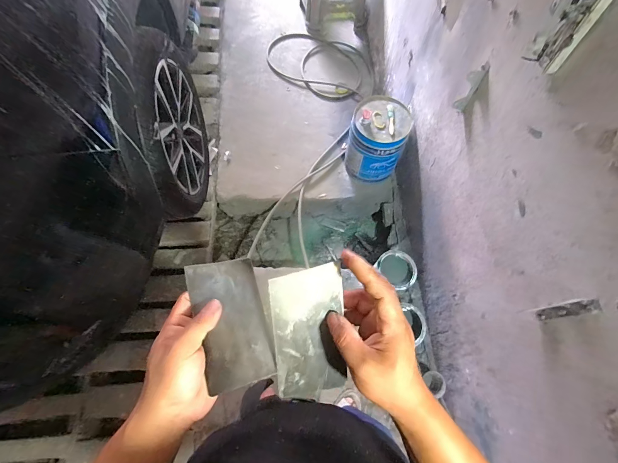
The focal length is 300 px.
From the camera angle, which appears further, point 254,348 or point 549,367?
point 549,367

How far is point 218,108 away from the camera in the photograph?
1838 mm

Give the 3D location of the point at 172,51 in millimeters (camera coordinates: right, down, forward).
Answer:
(-523, -694, 1211)

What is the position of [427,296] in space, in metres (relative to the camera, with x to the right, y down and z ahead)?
(0.533, 0.293, 1.331)

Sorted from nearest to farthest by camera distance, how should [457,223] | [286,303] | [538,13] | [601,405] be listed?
[286,303] < [601,405] < [538,13] < [457,223]

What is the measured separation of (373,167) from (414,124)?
0.27 m

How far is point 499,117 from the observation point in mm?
791

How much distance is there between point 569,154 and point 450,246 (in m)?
0.56

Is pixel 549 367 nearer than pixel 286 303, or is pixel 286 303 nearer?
pixel 286 303

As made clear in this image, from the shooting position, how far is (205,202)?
60.90 inches

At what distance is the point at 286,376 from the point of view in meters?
0.31

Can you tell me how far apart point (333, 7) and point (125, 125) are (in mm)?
1822

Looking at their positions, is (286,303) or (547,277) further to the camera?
(547,277)

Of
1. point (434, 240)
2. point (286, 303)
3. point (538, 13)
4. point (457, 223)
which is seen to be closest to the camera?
point (286, 303)

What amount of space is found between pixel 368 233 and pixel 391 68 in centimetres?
93.0

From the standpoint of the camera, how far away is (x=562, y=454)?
2.196ft

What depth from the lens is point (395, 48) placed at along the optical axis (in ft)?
5.14

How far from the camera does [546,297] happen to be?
0.67 m

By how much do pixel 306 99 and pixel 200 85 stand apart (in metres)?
0.68

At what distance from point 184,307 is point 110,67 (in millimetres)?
708

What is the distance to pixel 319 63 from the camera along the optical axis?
1.98m

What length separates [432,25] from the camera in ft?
3.80

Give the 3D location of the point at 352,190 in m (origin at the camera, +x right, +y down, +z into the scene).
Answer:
(0.240, -0.220, 1.644)
